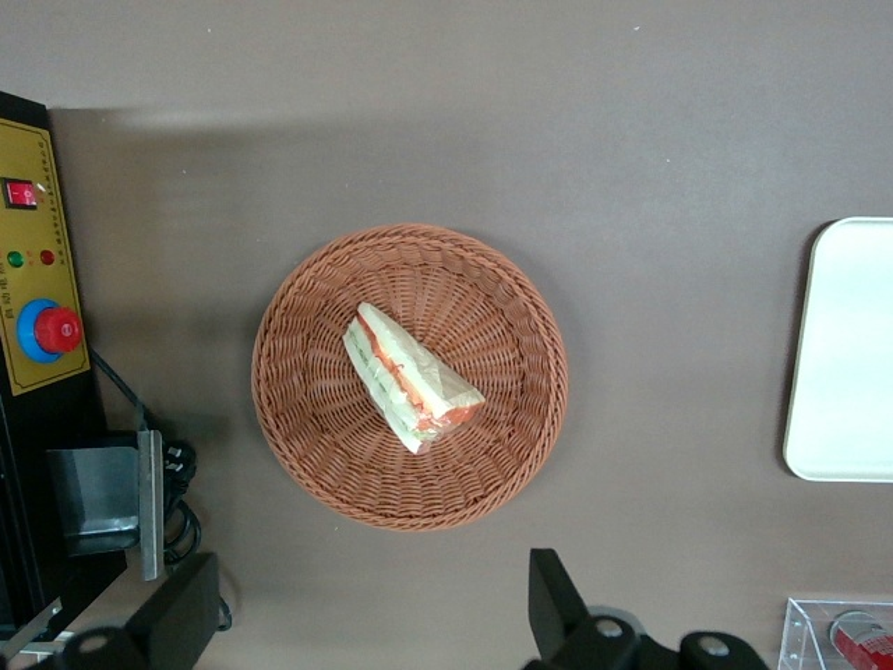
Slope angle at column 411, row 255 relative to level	59 degrees
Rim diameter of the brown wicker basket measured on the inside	0.272 metres
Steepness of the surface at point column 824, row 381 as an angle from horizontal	1 degree
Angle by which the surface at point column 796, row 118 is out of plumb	90 degrees
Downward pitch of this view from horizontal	80 degrees
